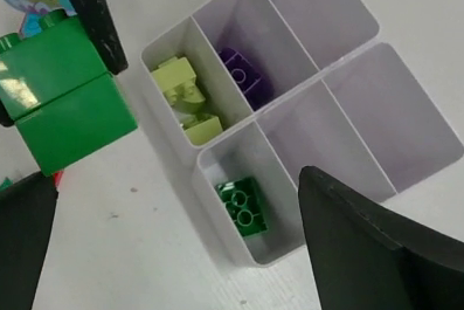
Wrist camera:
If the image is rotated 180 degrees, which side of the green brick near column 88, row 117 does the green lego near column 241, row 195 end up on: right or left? Left
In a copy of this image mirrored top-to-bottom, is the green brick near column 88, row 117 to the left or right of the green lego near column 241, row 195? Left
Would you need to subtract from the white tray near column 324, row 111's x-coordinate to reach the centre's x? Yes
